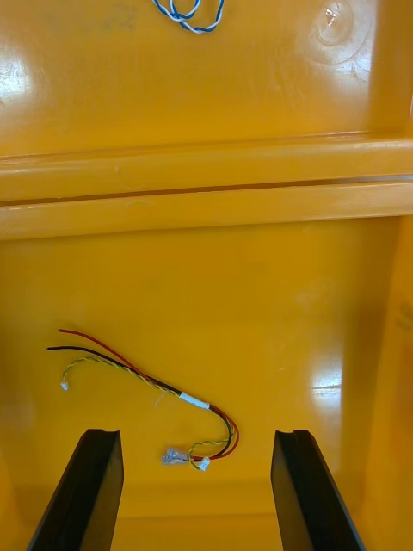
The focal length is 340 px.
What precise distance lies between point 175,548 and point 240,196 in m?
0.303

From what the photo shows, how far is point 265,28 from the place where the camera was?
0.179 m

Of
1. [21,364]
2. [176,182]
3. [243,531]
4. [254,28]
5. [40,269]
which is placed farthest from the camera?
[243,531]

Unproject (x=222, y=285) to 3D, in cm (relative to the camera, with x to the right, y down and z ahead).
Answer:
(1.6, 0.7, 22.9)

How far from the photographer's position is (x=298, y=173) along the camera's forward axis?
14.4 cm

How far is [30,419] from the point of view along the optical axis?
266 millimetres

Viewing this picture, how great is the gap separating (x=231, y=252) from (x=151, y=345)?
0.088 metres

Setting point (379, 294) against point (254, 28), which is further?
point (379, 294)

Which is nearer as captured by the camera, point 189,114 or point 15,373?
point 189,114

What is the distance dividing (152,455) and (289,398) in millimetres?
121

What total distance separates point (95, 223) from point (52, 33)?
0.115 metres

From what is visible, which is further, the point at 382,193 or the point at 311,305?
the point at 311,305

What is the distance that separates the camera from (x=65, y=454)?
0.278m

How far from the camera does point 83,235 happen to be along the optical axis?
8.55 inches

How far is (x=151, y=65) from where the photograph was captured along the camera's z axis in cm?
18.5

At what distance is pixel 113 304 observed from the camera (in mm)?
233

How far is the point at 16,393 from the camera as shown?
10.15 inches

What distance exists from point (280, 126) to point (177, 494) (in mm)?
301

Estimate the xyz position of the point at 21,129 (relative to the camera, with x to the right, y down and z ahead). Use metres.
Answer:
(-0.104, -0.085, 0.197)

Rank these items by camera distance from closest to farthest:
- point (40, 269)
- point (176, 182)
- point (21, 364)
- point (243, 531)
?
point (176, 182), point (40, 269), point (21, 364), point (243, 531)

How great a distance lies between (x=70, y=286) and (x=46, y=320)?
33mm

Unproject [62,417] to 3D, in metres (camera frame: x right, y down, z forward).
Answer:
(-0.108, 0.112, 0.265)

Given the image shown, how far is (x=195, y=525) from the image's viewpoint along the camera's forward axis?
0.975 feet
